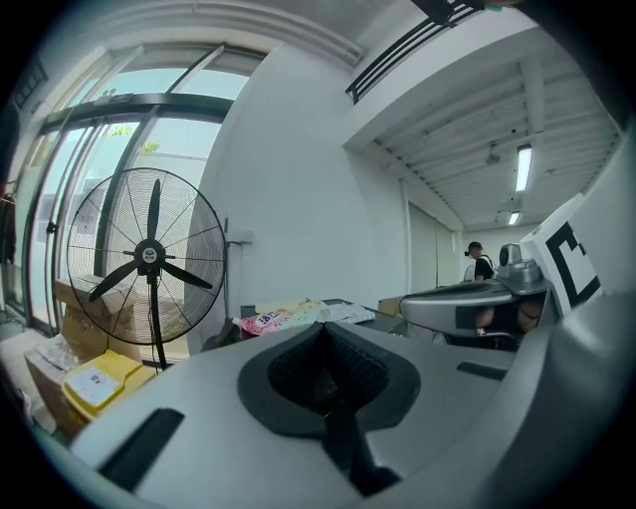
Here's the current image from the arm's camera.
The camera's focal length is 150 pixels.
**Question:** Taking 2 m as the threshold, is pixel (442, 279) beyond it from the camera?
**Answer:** yes

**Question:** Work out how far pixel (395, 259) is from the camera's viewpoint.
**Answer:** 1.71 m

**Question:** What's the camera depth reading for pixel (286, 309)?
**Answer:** 0.57 m

